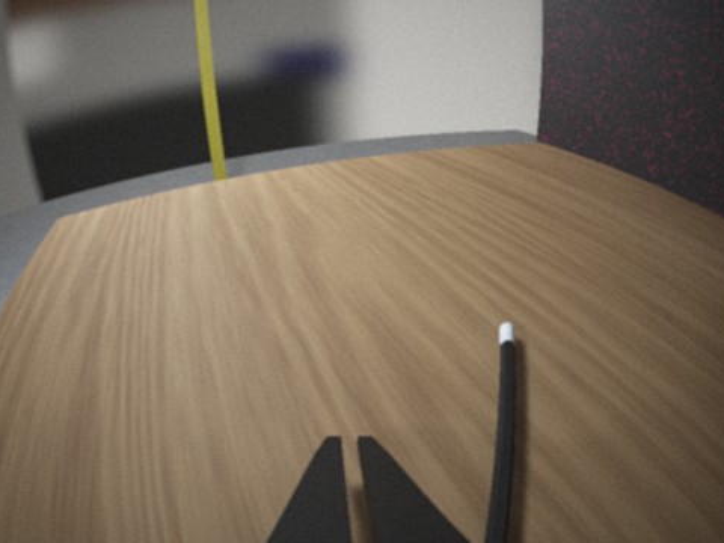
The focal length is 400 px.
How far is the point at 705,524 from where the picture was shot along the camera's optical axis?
9.0cm

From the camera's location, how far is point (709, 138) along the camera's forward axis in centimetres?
35.5

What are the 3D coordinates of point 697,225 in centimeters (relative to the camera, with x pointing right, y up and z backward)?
(38.1, 5.1, -33.6)

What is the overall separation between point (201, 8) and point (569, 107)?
221.3 centimetres

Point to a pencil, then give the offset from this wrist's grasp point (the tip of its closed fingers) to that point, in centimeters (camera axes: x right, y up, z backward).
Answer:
(503, 442), offset (5.7, -0.4, -0.1)

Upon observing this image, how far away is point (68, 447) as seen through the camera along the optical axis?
12.8 cm

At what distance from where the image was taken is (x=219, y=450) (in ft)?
0.45

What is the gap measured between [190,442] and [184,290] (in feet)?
0.40

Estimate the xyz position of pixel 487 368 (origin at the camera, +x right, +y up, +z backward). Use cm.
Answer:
(6.0, -4.6, -17.8)

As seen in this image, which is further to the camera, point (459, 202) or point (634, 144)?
point (634, 144)

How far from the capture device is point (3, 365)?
0.16 meters

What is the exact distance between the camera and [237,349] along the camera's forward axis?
19.1cm

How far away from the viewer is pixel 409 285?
242 millimetres

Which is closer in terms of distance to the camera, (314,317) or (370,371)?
(370,371)

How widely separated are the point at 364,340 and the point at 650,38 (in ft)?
1.86

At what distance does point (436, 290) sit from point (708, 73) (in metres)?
0.48

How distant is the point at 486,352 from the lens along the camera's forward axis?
0.617ft

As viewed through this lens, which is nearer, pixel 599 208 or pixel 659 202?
pixel 599 208
